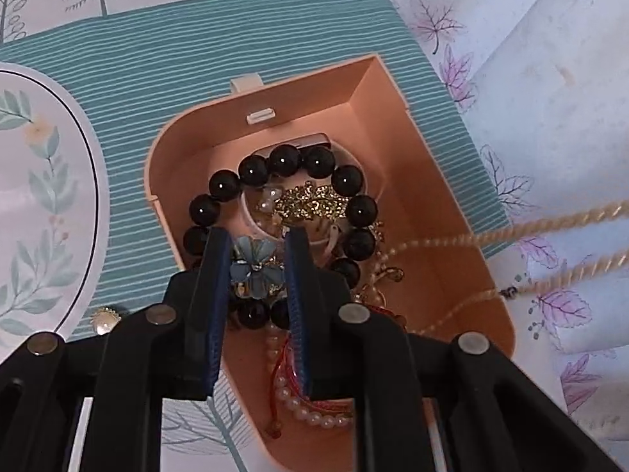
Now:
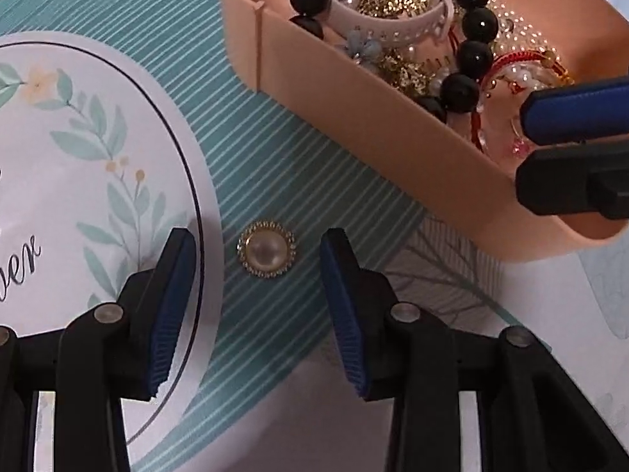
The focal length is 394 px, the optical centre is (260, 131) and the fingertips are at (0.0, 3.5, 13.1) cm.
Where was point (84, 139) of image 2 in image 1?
[46, 190]
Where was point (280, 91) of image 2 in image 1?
[171, 239]
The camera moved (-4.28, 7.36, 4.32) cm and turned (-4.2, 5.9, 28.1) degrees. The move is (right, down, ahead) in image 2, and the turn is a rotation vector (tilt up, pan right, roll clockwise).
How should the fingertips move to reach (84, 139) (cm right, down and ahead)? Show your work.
Same point in image 1: (46, 190)
Lens distortion: too large to triangulate
Depth ≈ 14.5 cm
Right of the camera ≈ -6.9 cm
Down from the camera ≈ 0.3 cm
Offset = (right, down, depth) - fingertips = (-6.9, 0.3, 14.5) - (0.0, 3.5, 13.1) = (-6.9, -3.2, 1.4) cm
Between the fingers? no
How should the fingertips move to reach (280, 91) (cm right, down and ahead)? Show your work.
Same point in image 1: (171, 239)
Lens distortion: small
With the camera's turn undone = (171, 239) rotated by (4.2, -5.9, -28.1) degrees = (186, 250)
Parallax in y = 250 - 91 = 159 px
Pixels from centre = 250 - 131 = 119 px
Depth = (focal length · move down - pixels from centre · move ahead) / parallax = (394 · 7.36 - 119 · 4.32) / 159 = (2899.84 - 514.08) / 159 = 2385.76 / 159 = 15.0 cm
Right of the camera = (x - centre x) · depth / focal length = (280 - 260) · 15.0 / 394 = 0.8 cm
Down from the camera = (y - centre y) · depth / focal length = (91 - 131) · 15.0 / 394 = -1.5 cm
Offset = (right, down, depth) - fingertips = (0.8, -1.5, 15.0) - (0.0, 3.5, 13.1) = (0.8, -5.0, 1.9) cm
Between the fingers? no
